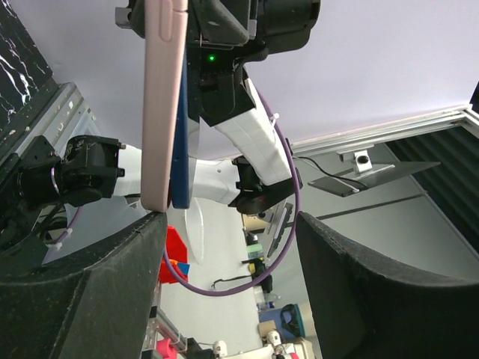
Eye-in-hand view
**Question:** How far from the tips of my gripper is the pale phone case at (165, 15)? [centimetres] A rough figure will do. Format: JSON
**Answer:** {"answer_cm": 10}

